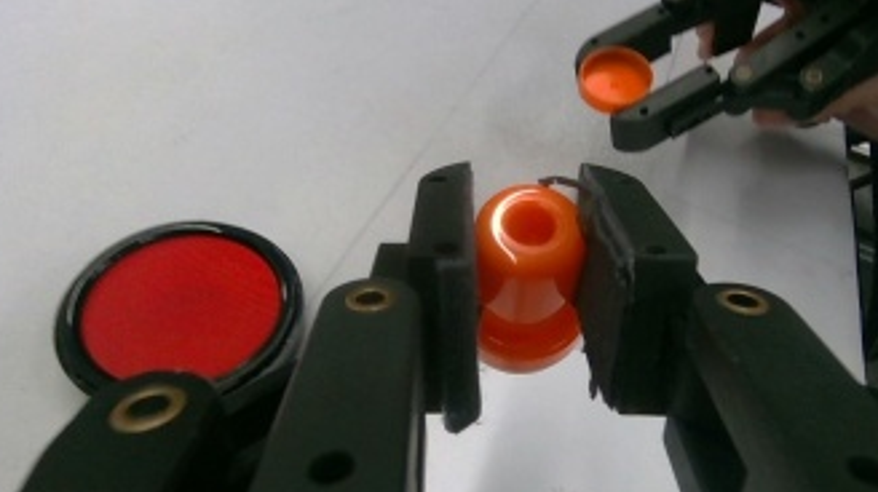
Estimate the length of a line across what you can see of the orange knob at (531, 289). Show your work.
Real size ≈ 3.2 cm
Opposite edges: (531, 185), (531, 370)
Apparent size = 370 - 185 = 185 px
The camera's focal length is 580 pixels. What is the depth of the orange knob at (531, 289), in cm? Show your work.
Depth = focal length × real size / apparent size = 580 × 3.2 / 185 = 10.0 cm
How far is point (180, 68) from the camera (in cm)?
26.1
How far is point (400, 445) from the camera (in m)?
0.051
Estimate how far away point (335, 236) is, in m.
0.218
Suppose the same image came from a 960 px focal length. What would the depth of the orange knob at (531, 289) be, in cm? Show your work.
Depth = focal length × real size / apparent size = 960 × 3.2 / 185 = 16.6 cm
